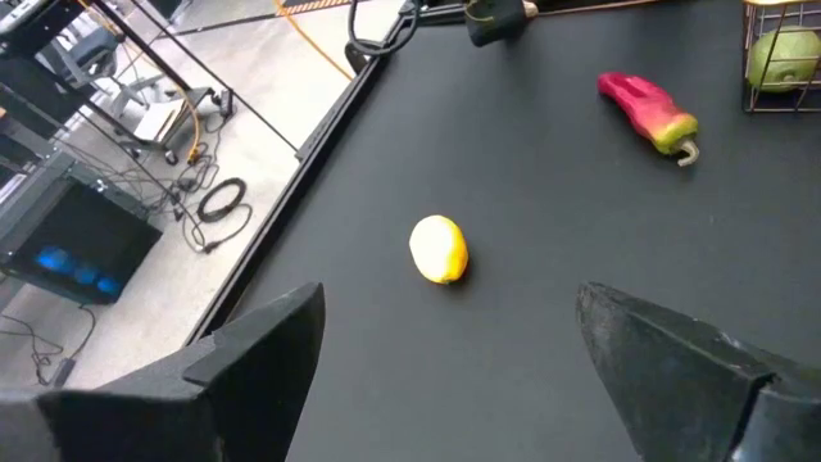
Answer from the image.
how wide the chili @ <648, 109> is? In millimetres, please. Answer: That'd be about 41mm.
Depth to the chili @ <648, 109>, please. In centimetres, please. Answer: The chili @ <648, 109> sits about 36.2cm away.
